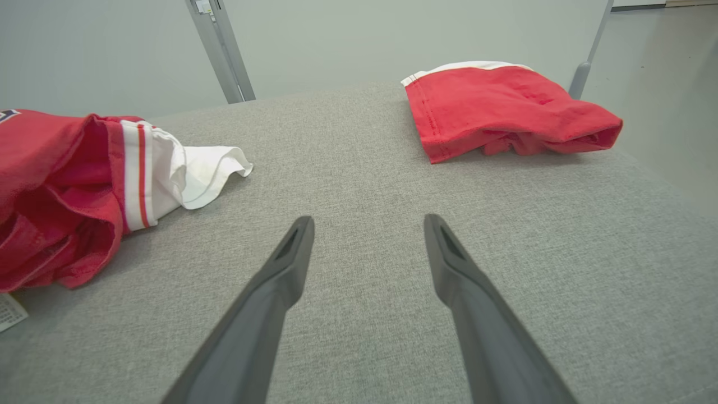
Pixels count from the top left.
<question>quick q: the point at [475, 307] under 5 cm from the cam? Return a boolean.</question>
<answer>False</answer>
<question>Need depth of the point at [284, 120] from the camera. Tell me briefly.</question>
<answer>Depth: 32.7 cm.</answer>
<question>Locate any jersey and estimate the distance from the camera (centimetres).</question>
<answer>[56, 180], 17.2 cm</answer>
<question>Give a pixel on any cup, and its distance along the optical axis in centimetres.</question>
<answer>I can't tell, because I don't see any cup.</answer>
